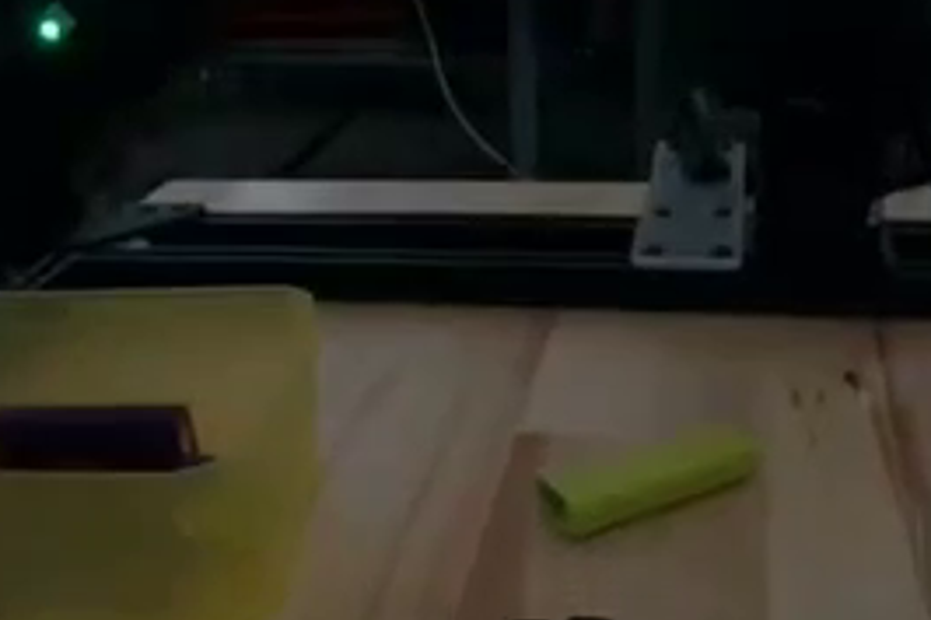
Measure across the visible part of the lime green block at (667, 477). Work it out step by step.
Real size ≈ 7.8 cm
Edge pixels: (544, 511), (757, 454)
Apparent size = √((757 - 544)² + (511 - 454)²) = 220 px
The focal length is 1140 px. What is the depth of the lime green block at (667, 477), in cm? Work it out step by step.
Distance = focal length · real size / apparent size = 1140 · 7.8 / 220 = 40.4 cm
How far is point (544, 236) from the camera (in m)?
0.561
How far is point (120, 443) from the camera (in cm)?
39.2
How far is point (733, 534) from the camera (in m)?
0.368
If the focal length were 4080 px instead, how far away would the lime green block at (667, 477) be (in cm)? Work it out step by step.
Distance = focal length · real size / apparent size = 4080 · 7.8 / 220 = 144.7 cm
